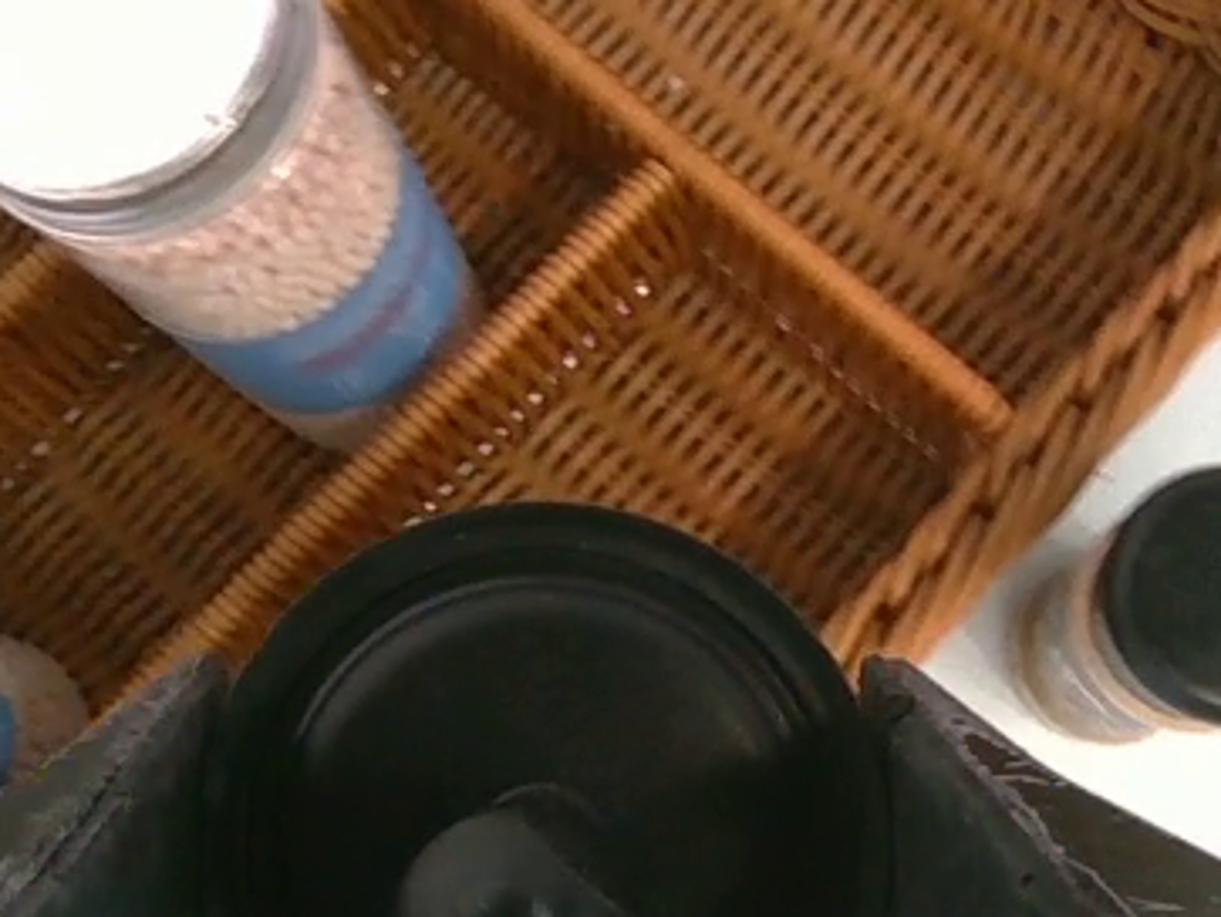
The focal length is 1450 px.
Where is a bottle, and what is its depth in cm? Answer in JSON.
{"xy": [146, 89], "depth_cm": 20.6}
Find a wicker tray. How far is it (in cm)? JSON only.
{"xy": [892, 38], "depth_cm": 35.0}
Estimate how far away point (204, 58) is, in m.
0.205
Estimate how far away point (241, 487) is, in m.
0.352
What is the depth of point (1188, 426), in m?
0.329
